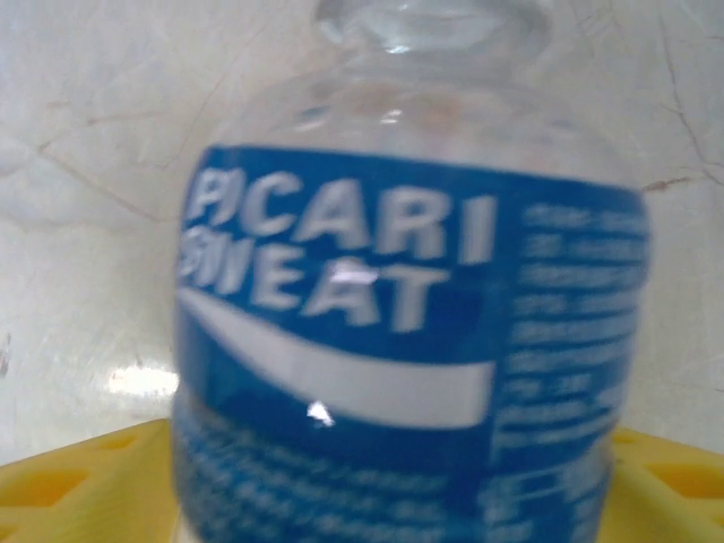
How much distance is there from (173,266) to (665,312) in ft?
0.370

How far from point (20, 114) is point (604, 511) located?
0.457 feet

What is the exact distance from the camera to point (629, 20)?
0.091 m

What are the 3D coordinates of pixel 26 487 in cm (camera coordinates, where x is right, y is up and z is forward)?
(-5.0, -3.3, 6.7)

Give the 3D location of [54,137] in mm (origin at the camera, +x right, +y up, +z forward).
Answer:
(-68, 31, 99)

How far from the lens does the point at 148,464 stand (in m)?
0.075

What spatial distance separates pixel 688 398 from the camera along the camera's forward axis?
10.2 centimetres

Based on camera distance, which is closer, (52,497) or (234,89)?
(52,497)

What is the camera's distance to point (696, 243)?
9.7 cm

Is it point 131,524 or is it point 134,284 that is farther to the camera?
point 134,284

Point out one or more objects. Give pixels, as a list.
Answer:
- blue-labelled bottle (407, 339)

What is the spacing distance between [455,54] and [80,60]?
82mm

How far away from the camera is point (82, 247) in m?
0.103

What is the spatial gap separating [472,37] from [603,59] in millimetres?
28

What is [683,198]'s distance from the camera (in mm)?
96

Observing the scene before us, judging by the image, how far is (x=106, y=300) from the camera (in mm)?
105

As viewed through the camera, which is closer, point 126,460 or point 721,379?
point 126,460

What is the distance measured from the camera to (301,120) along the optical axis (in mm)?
91
